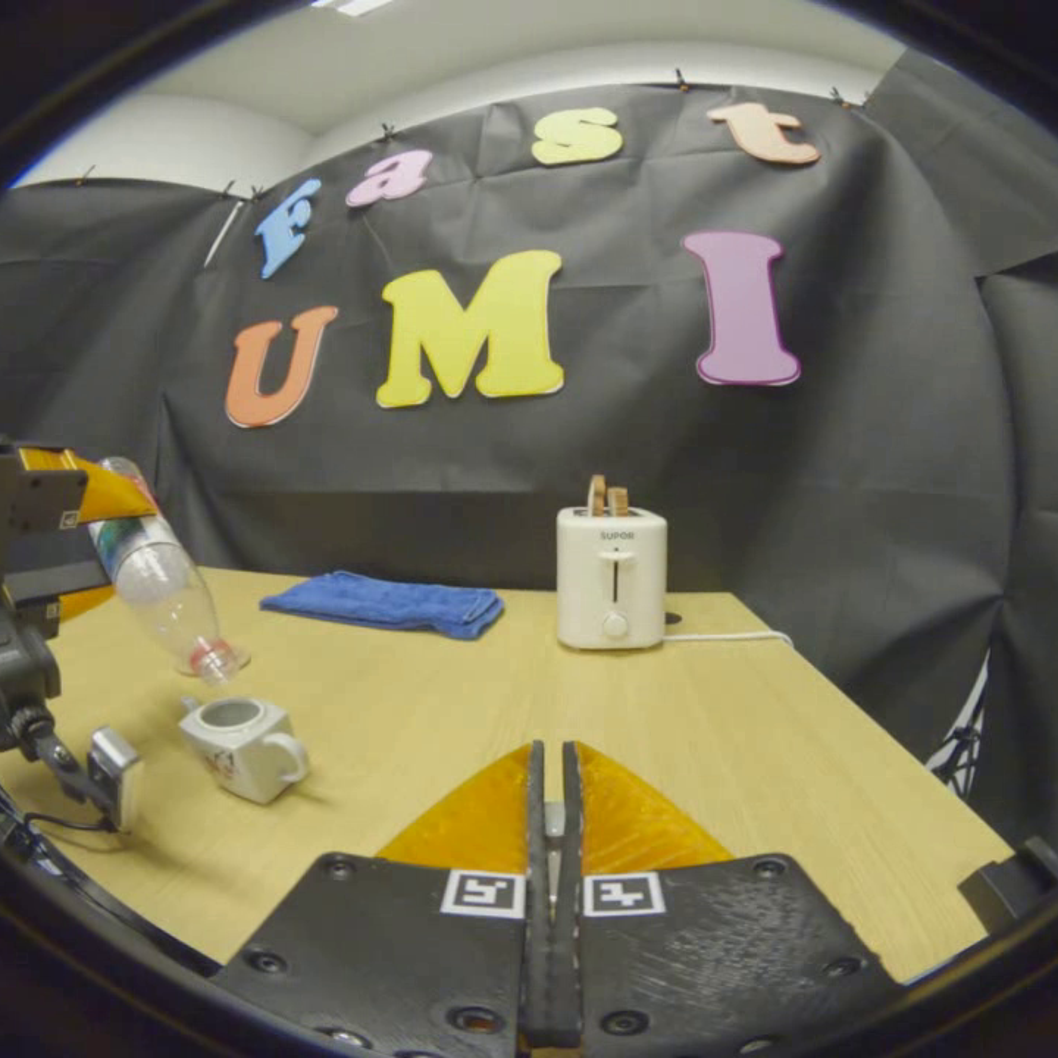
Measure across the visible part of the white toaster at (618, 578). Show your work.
True size: about 12.3 cm
Endpoints: (556, 578), (664, 578)
Apparent size = 664 - 556 = 108 px
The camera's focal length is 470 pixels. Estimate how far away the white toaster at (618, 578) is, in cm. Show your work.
Depth = focal length * true size / apparent size = 470 * 12.3 / 108 = 53.5 cm
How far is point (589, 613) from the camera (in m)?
0.524
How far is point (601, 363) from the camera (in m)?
0.694
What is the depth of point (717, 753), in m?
0.298
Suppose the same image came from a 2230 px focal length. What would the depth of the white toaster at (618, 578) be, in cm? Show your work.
Depth = focal length * true size / apparent size = 2230 * 12.3 / 108 = 254.0 cm
